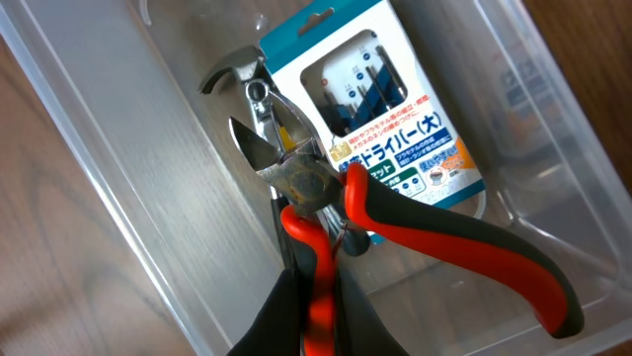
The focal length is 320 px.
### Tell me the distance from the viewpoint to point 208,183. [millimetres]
248

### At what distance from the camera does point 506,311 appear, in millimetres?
222

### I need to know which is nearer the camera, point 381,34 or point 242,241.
point 381,34

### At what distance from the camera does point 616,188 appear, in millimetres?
200

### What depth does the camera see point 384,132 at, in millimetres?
188

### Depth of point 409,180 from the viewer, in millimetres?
192

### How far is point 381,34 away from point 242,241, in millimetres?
175

